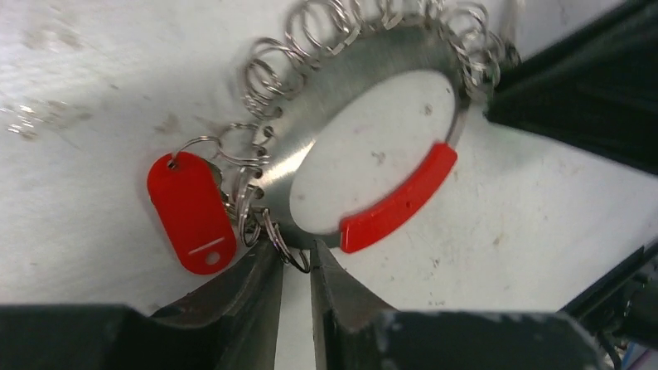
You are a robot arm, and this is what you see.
- side shift to align with the red tag at (186, 195): 37 millimeters to the left
- measured depth of the red tag at (186, 195): 126 millimeters
